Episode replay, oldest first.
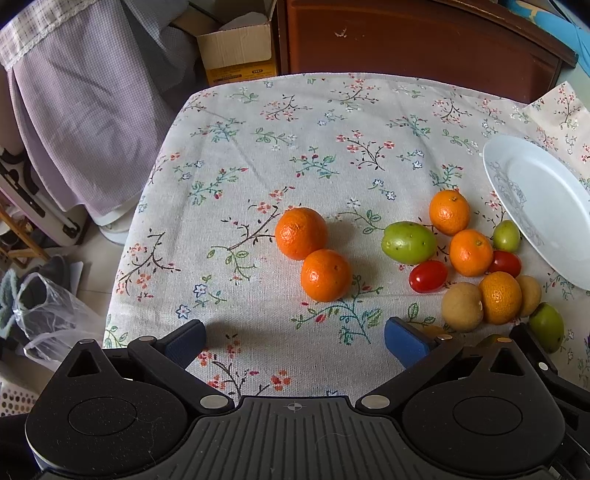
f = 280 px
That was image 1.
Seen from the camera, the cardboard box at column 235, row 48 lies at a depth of 35.3 centimeters.
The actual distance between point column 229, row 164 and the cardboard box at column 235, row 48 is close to 29.5 centimeters.
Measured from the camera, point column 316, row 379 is 13.8 centimeters away.
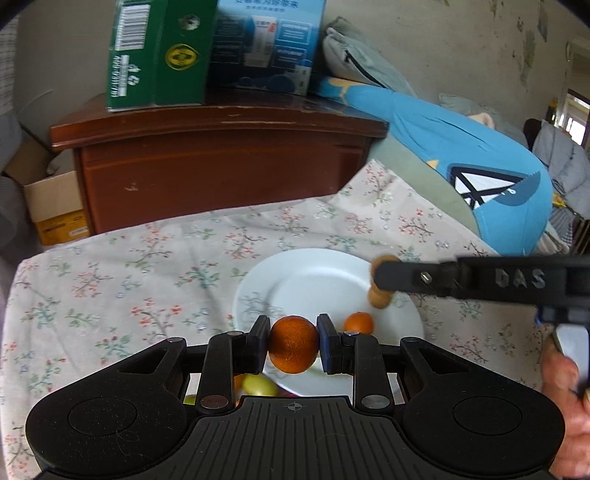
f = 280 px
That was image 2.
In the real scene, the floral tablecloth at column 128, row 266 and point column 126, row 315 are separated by 7.2 centimeters, point to point.
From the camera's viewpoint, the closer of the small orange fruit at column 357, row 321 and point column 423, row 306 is the small orange fruit at column 357, row 321.
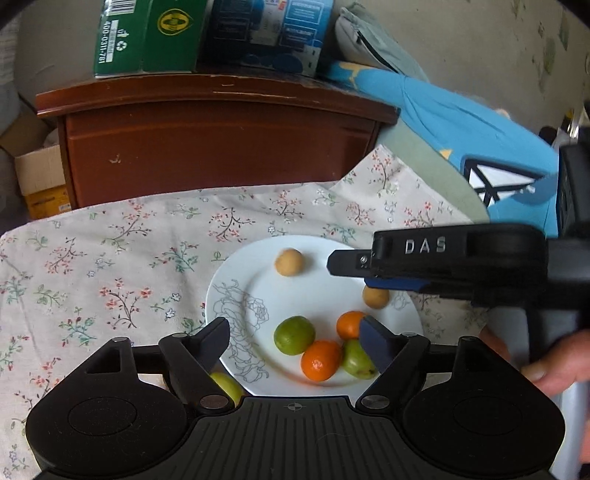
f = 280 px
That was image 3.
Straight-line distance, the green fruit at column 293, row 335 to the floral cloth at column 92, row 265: 21.7 centimeters.
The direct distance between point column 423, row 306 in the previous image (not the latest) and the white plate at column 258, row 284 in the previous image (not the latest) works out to 21.2 centimeters.
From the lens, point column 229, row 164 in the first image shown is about 22.9 centimeters away.
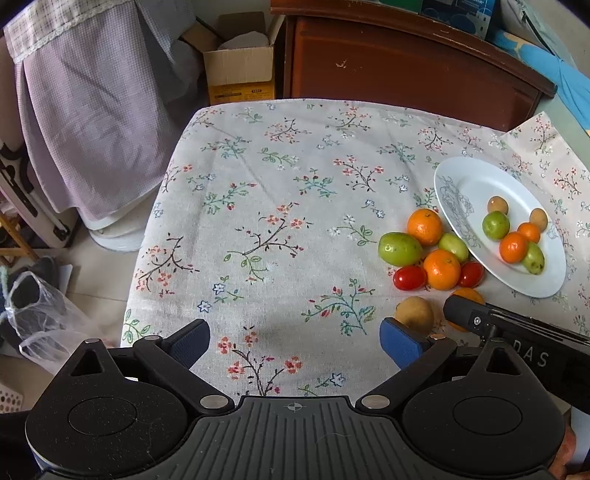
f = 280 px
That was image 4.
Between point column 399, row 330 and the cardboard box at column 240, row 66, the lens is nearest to point column 399, row 330.
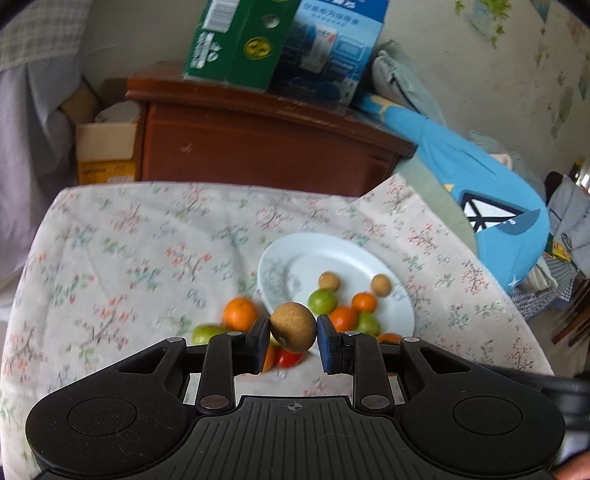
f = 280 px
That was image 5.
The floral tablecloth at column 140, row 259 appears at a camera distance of 27.1 centimeters.
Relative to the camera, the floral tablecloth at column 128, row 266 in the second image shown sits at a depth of 28.7 centimeters.
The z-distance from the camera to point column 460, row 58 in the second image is 82.4 centimeters.
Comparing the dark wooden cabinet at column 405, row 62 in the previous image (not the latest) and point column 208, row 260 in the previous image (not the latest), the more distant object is the dark wooden cabinet at column 405, row 62 in the previous image (not the latest).
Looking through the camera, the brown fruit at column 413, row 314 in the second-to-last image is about 17.3 centimeters away.
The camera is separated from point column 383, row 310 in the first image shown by 15.7 centimeters.
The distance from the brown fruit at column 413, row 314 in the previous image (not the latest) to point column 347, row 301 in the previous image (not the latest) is 4.8 centimeters.
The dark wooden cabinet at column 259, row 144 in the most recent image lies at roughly 38.3 centimeters from the camera.
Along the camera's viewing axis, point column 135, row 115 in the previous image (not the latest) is 36.3 centimeters out.
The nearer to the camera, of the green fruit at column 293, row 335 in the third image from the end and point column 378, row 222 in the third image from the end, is the green fruit at column 293, row 335 in the third image from the end.
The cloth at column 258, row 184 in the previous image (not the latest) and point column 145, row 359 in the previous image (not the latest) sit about 20.9 centimeters from each other.
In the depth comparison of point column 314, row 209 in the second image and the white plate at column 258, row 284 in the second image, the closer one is the white plate at column 258, row 284 in the second image.
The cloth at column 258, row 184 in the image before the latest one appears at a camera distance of 25.8 centimeters.
